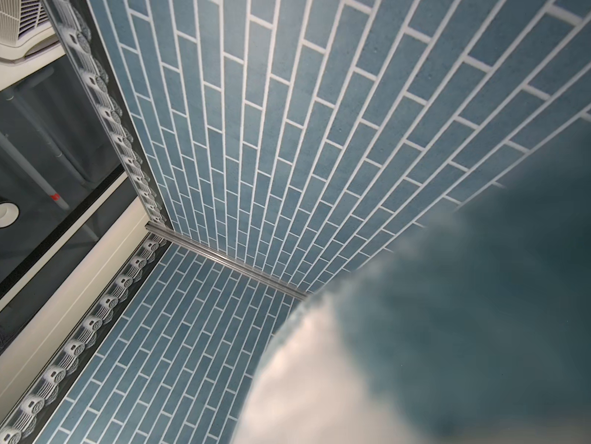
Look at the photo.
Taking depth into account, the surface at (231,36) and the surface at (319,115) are 177 mm apart.
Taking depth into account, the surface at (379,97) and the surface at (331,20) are 118 mm apart.
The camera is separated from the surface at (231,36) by 387 mm.
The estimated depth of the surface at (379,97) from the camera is 386 mm.
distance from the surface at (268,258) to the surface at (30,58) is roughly 1598 mm
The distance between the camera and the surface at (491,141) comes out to 377 mm.
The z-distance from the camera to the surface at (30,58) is 1266 mm.
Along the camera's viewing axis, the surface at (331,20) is 334 mm out.
